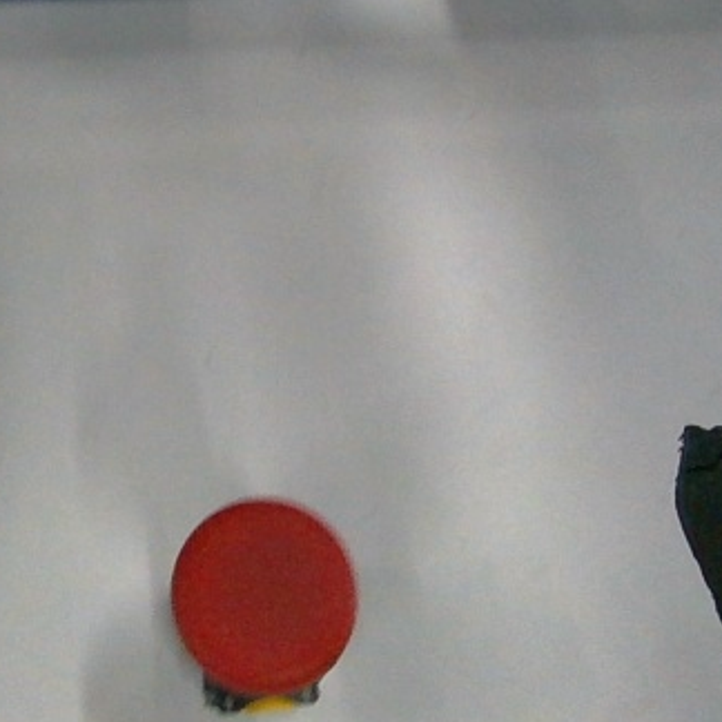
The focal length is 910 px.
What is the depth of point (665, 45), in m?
0.363
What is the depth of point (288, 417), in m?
0.277
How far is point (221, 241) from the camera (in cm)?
30.6
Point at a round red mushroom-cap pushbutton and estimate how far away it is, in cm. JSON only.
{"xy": [261, 580], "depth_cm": 18.0}
